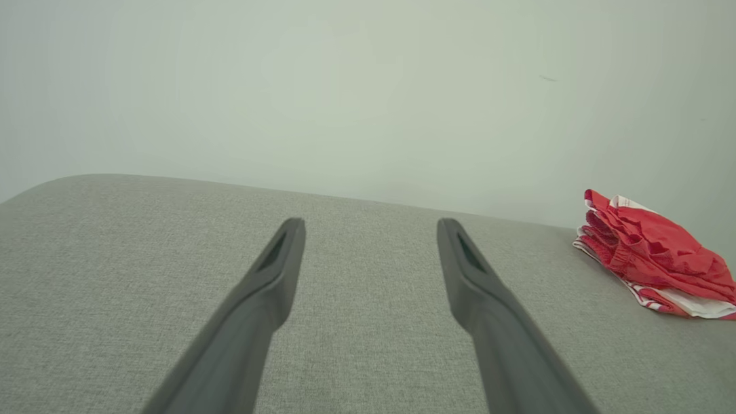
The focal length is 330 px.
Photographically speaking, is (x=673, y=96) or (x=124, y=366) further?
(x=673, y=96)

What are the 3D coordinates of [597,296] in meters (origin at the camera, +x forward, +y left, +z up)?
(0.356, -0.249, -0.097)

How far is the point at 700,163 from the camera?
68.6 cm

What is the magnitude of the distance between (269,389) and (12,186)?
25.91 inches

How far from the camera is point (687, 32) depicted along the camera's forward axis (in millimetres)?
558

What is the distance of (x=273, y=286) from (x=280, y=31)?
1.638ft

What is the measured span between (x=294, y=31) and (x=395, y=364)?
18.36 inches

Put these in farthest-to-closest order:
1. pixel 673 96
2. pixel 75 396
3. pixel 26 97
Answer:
pixel 673 96 → pixel 26 97 → pixel 75 396

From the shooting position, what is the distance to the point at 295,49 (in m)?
0.495

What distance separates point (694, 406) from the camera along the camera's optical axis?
0.827 ft

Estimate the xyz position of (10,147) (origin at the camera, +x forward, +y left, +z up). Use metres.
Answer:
(0.498, 0.583, 0.097)

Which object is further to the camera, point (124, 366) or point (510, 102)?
point (510, 102)

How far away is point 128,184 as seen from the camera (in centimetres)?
36.6

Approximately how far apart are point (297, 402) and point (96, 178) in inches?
13.86

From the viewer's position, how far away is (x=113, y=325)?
0.209 m

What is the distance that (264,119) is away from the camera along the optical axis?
0.537m

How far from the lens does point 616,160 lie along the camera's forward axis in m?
0.660

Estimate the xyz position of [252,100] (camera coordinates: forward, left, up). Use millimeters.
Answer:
(520, 182, 170)

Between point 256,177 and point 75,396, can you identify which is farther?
point 256,177

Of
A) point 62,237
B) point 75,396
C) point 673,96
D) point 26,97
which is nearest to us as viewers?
point 75,396

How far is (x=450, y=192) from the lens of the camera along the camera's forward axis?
64.7 centimetres

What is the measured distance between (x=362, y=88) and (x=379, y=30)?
0.087m

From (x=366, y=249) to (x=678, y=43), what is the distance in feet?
2.225
